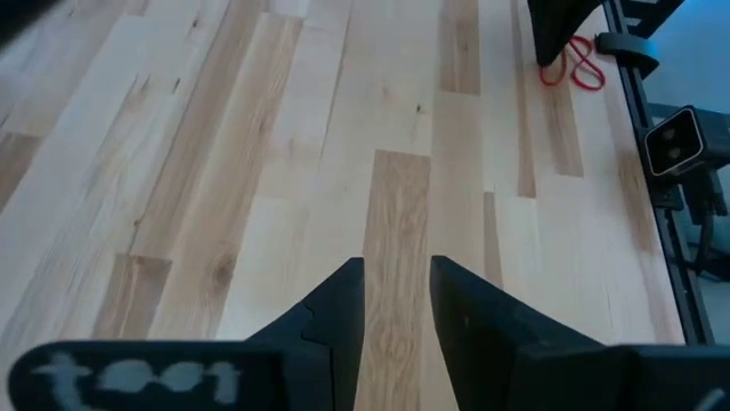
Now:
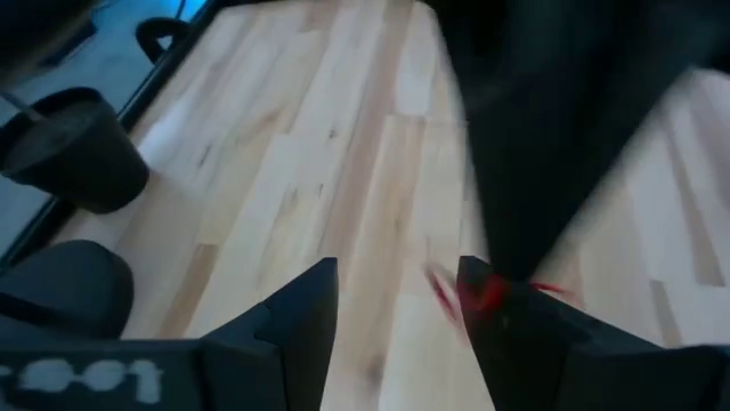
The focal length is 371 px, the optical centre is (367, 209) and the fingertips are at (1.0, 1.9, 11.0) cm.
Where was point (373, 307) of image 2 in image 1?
[226, 210]
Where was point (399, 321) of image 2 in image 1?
[253, 223]
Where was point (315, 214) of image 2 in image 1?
[167, 111]
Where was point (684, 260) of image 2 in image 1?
[512, 177]
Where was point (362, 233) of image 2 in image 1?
[220, 136]
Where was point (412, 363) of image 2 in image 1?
[262, 263]
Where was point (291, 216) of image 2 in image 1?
[138, 111]
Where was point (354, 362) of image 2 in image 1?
[202, 263]
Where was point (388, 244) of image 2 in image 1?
[248, 150]
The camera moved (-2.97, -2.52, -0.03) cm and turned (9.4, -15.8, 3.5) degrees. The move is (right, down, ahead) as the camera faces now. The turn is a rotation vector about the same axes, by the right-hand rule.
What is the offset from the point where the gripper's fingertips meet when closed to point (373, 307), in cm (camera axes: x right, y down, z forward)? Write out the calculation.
Match in image 1: (226, 210)
Lens distortion: small
Without the rotation = (226, 210) rotated by (-9.4, 15.8, -3.5) degrees = (336, 275)
Parallax in x = 336 - 373 = -37 px
Pixels from centre = 336 - 367 = -31 px
Depth = (focal length × move right - pixels from centre × move ahead) / parallax = (371 × (-2.97) - (-31) × (-0.03)) / (-37) = (-1101.87 - 0.93) / (-37) = -1102.8 / (-37) = 29.8 cm
Right of the camera = (x - centre x) × depth / focal length = (373 - 367) × 29.8 / 371 = 0.5 cm
Down from the camera = (y - centre y) × depth / focal length = (307 - 209) × 29.8 / 371 = 7.9 cm
Offset = (right, down, depth) - fingertips = (0.5, 7.9, 29.8) - (1.0, 1.9, 11.0) = (-0.5, 6.0, 18.8) cm
Would closing now pinch that exact spot? no
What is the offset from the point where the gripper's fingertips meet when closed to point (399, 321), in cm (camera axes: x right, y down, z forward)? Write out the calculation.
Match in image 1: (253, 223)
Lens distortion: small
Without the rotation = (253, 223) rotated by (-9.4, 15.8, -3.5) degrees = (361, 287)
Parallax in x = 361 - 399 = -38 px
Pixels from centre = 361 - 367 = -6 px
Depth = (focal length × move right - pixels from centre × move ahead) / parallax = (371 × (-2.97) - (-6) × (-0.03)) / (-38) = (-1101.87 - 0.18) / (-38) = -1102.05 / (-38) = 29.0 cm
Right of the camera = (x - centre x) × depth / focal length = (399 - 367) × 29.0 / 371 = 2.5 cm
Down from the camera = (y - centre y) × depth / focal length = (321 - 209) × 29.0 / 371 = 8.8 cm
Offset = (right, down, depth) - fingertips = (2.5, 8.8, 29.0) - (1.0, 1.9, 11.0) = (1.5, 6.9, 18.0) cm
Would closing now pinch that exact spot? no
